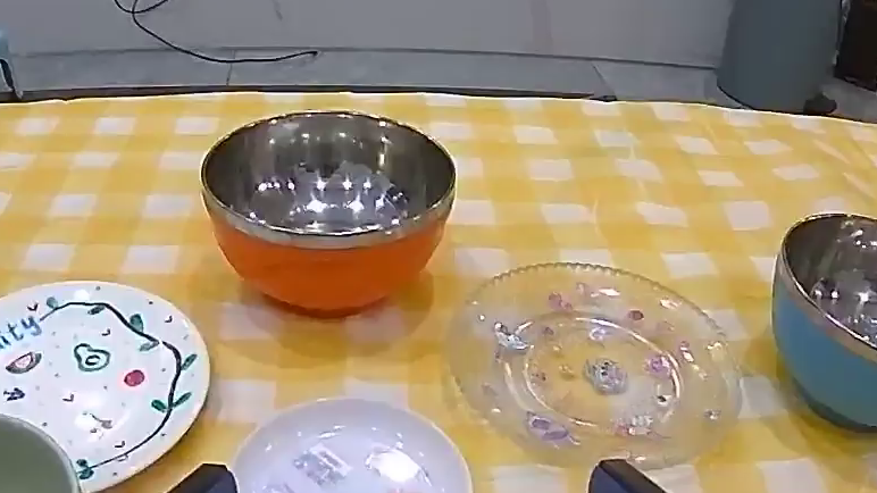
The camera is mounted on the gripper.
Prompt: So how far away from us is the blue bowl at <846, 284> in this picture? Answer in a sentence.
Response: From the look of it, the blue bowl at <846, 284> is 41.8 cm from the camera.

Prompt: Quick check: the orange-sided steel bowl at <303, 243> wider than 5 cm? (Y/N)
Response: Y

Prompt: What's the length of the vector from the patterned plate at <108, 367> to the orange-sided steel bowl at <303, 243>? Answer in a sentence.
Response: The 3D distance between the patterned plate at <108, 367> and the orange-sided steel bowl at <303, 243> comes to 11.7 cm.

Prompt: What's the depth to the orange-sided steel bowl at <303, 243>? Answer in a sentence.
Response: The distance from the camera to the orange-sided steel bowl at <303, 243> comes out to 39.3 cm.

